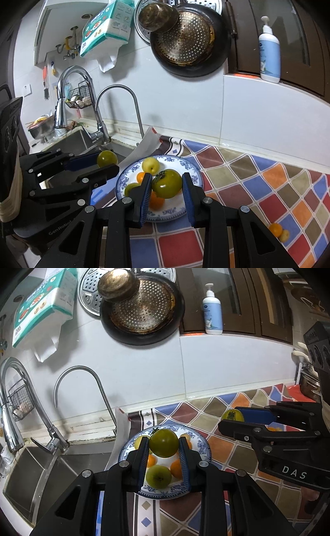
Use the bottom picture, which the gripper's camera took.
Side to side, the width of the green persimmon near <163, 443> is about 2.7 centimetres.
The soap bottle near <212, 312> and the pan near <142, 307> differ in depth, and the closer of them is the pan.
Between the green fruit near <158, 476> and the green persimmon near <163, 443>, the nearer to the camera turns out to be the green persimmon.
